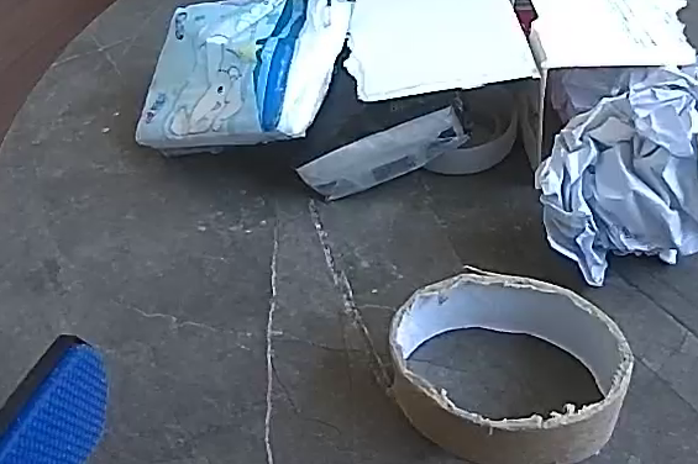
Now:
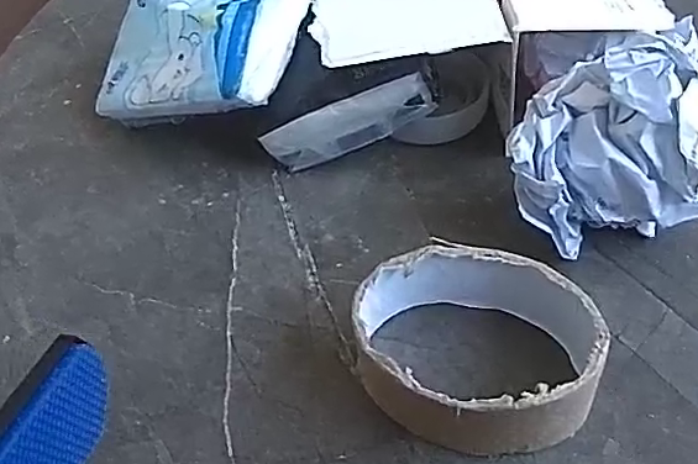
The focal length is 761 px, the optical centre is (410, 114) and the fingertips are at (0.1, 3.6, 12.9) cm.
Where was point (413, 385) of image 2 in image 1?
[447, 405]
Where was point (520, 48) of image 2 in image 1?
[548, 83]
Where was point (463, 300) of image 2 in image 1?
[494, 326]
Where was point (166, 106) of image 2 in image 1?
[205, 137]
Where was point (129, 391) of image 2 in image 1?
[170, 410]
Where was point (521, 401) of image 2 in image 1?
[550, 421]
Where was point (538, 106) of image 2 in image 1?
[565, 141]
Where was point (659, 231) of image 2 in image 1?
[680, 258]
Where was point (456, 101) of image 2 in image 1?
[485, 133]
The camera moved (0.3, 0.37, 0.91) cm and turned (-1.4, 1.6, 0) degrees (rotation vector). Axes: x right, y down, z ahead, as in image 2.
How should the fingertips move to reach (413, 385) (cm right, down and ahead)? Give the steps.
In image 1: (447, 405)
Lens distortion: too large to triangulate
Estimated depth ≈ 14.5 cm
Right of the camera ≈ 0.0 cm
Down from the camera ≈ 5.4 cm
From the fingertips = (right, down, depth) - fingertips = (0.0, 5.4, 14.5) - (0.1, 3.6, 12.9) = (-0.1, 1.8, 1.6) cm
Would closing now pinch that exact spot? no
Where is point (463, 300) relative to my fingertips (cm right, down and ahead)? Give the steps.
In image 1: (494, 326)
Lens distortion: small
Corrected for the turn = (494, 326) rotated by (1.4, -1.6, 0) degrees = (472, 306)
Shift in x = 472 - 463 = 9 px, too small to triangulate
Estimated depth ≈ 18.2 cm
Right of the camera ≈ 1.3 cm
Down from the camera ≈ 4.6 cm
From the fingertips = (right, down, depth) - fingertips = (1.3, 4.6, 18.2) - (0.1, 3.6, 12.9) = (1.2, 1.0, 5.3) cm
Would closing now pinch that exact spot? no
